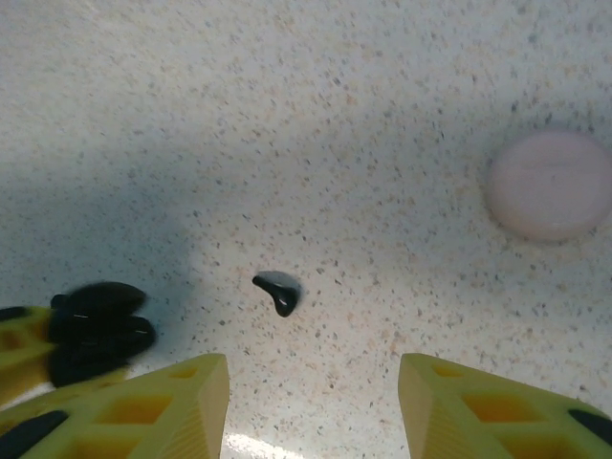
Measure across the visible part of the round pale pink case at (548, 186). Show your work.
Physical size ≈ 4.7 cm
Edge pixels: (548, 130), (548, 240)
Size in pixels = 240 - 130 = 110 px
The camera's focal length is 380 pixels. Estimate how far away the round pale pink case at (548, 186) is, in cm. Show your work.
Distance = focal length * physical size / size in pixels = 380 * 4.7 / 110 = 16.2 cm
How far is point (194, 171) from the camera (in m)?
0.26
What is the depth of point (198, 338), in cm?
23.3
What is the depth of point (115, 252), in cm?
27.4
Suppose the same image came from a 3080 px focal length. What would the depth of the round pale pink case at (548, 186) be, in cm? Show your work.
Distance = focal length * physical size / size in pixels = 3080 * 4.7 / 110 = 131.6 cm
